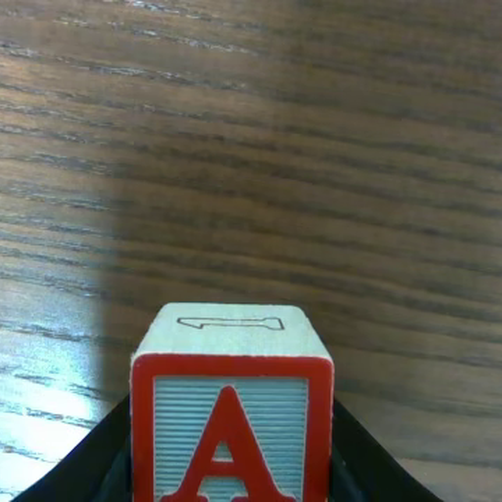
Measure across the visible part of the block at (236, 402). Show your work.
Physical size: about 2.9 cm
Opposite edges: (131, 402), (331, 402)
Apparent size = 331 - 131 = 200 px
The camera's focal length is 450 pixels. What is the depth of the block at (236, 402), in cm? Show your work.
Depth = focal length * physical size / apparent size = 450 * 2.9 / 200 = 6.5 cm
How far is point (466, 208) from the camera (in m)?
0.093
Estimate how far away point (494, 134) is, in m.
0.091
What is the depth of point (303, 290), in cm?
9.5
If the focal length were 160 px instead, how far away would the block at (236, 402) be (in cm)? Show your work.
Depth = focal length * physical size / apparent size = 160 * 2.9 / 200 = 2.3 cm
